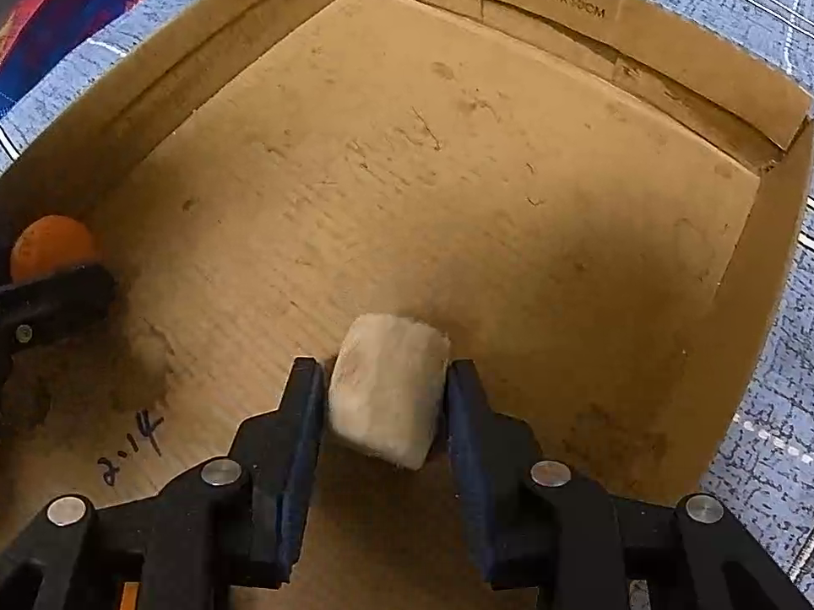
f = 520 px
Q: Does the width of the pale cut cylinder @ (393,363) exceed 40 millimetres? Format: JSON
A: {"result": false}
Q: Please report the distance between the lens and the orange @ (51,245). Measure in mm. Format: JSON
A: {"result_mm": 141}
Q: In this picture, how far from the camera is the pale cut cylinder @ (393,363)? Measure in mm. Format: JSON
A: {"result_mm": 108}
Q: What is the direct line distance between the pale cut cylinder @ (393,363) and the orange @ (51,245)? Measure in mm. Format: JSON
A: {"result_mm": 115}
